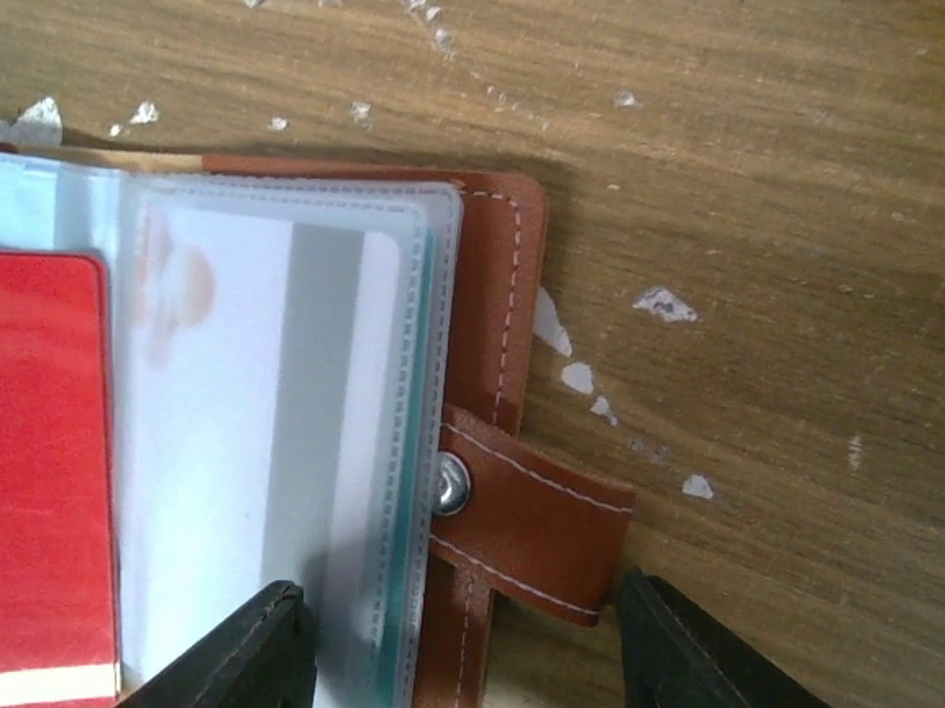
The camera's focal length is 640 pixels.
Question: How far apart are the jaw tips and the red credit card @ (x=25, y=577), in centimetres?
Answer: Approximately 7.7 centimetres.

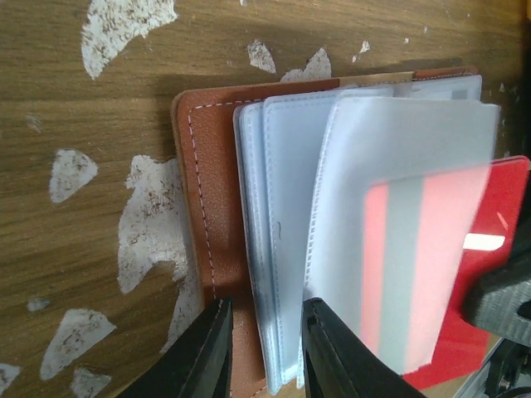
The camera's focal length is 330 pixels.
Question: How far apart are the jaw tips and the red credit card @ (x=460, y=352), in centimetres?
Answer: Approximately 7.6 centimetres.

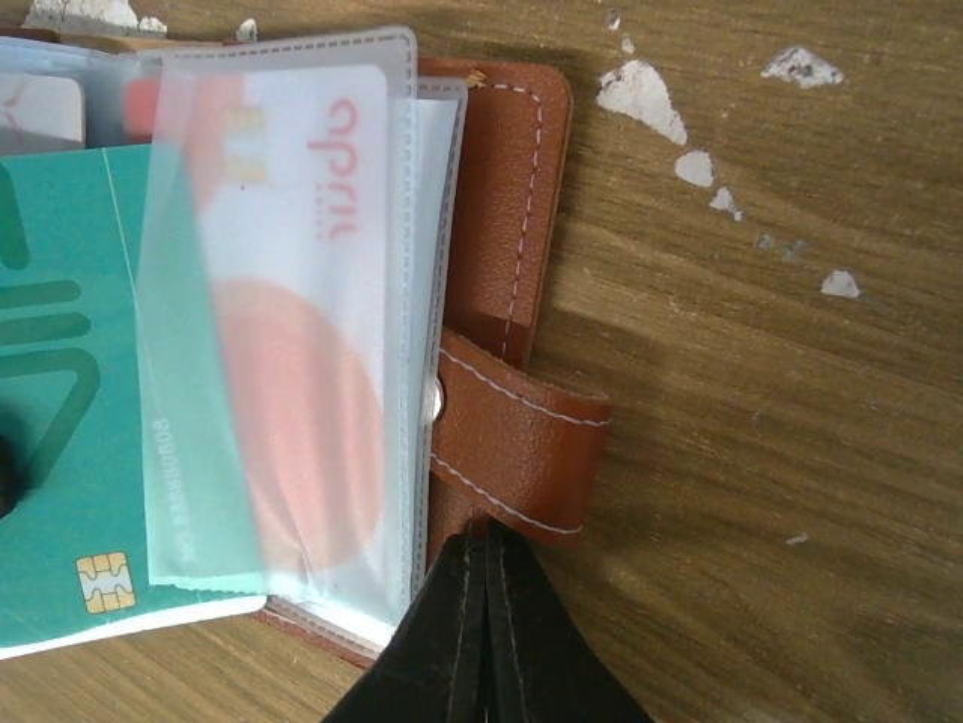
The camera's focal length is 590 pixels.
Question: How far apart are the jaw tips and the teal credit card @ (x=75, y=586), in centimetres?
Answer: Approximately 7.5 centimetres.

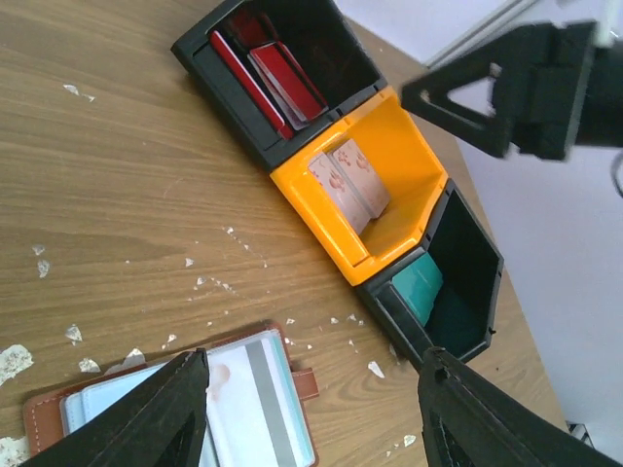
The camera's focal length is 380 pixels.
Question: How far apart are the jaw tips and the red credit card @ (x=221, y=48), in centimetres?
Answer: Approximately 27.0 centimetres.

